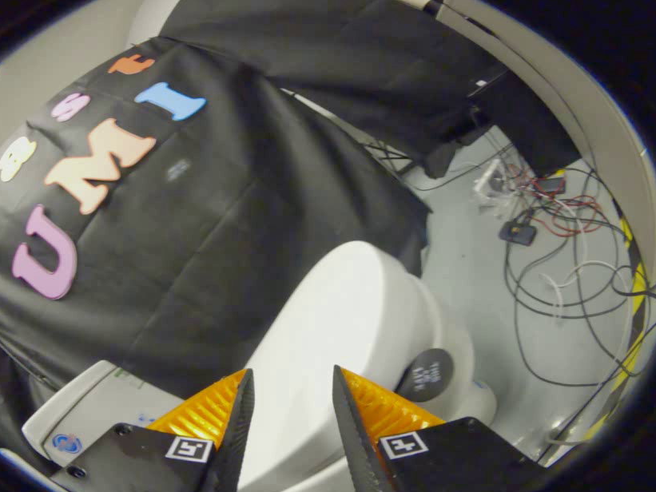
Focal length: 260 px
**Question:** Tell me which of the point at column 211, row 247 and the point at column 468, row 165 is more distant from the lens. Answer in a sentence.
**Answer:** Between the point at column 211, row 247 and the point at column 468, row 165, the one lying at greater depth is the point at column 468, row 165.

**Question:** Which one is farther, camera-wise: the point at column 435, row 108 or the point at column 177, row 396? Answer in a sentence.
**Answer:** Measured from the camera, the farther of the point at column 435, row 108 and the point at column 177, row 396 is the point at column 435, row 108.

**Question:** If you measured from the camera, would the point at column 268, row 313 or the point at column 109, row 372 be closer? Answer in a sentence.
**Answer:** When the point at column 268, row 313 and the point at column 109, row 372 are compared by distance to the camera, the closer is the point at column 109, row 372.

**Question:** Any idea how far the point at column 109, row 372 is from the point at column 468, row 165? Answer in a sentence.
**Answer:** Between the point at column 109, row 372 and the point at column 468, row 165, the distance is 131.3 centimeters.

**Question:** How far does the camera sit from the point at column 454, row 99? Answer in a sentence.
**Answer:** Relative to the camera, the point at column 454, row 99 sits at a depth of 78.2 centimeters.

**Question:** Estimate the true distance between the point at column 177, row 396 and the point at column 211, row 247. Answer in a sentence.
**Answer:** The vector from the point at column 177, row 396 to the point at column 211, row 247 has a length of 56.3 centimeters.

